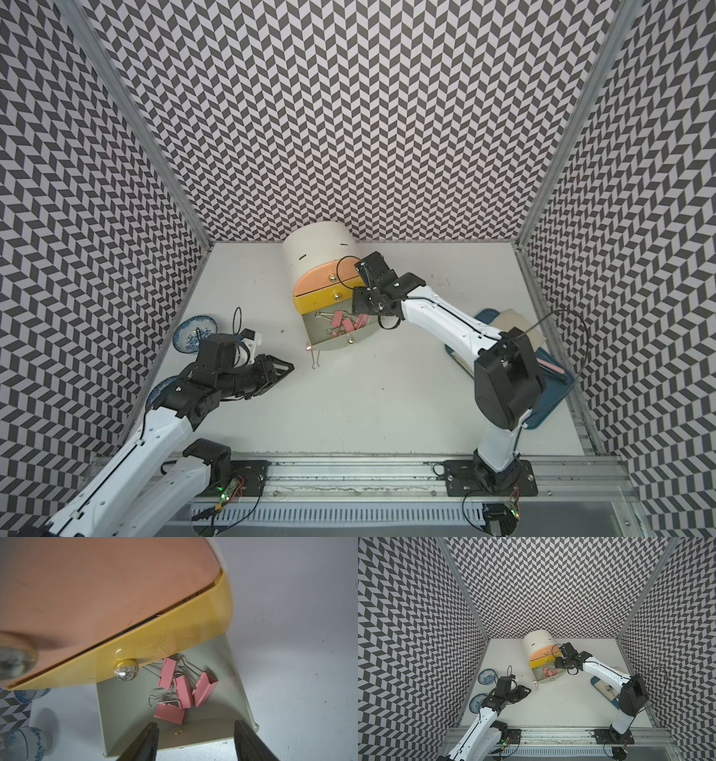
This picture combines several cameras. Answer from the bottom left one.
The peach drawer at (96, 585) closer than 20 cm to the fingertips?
Yep
